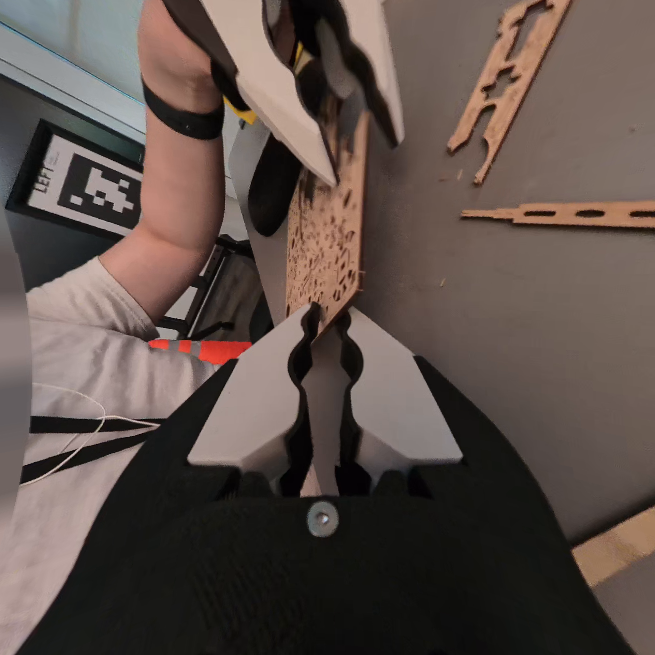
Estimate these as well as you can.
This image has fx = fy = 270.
please estimate depth for the spot at (222, 395)
Answer in cm.
=> ~8.0 cm
What distance separates the spot at (447, 108) from the camera? Answer in cm.
=> ~15.9 cm
how far is it the spot at (562, 229) to the spot at (497, 228)
Answer in cm.
=> ~2.4 cm
